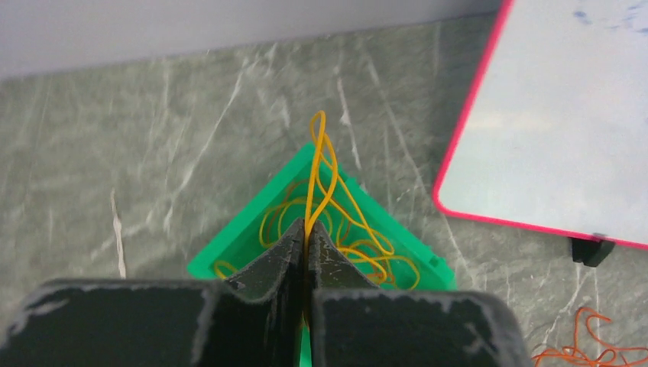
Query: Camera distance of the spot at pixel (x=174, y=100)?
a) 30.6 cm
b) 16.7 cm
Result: a)
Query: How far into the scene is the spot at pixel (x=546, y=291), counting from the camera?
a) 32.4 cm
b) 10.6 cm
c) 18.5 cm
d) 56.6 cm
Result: a)
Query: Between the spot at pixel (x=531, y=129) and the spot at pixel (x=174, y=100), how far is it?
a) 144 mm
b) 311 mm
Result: b)
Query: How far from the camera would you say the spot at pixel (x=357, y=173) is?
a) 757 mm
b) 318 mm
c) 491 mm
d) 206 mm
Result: b)
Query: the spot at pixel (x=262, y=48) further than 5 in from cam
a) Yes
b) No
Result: a)
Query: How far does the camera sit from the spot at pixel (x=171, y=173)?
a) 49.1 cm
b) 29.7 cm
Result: b)
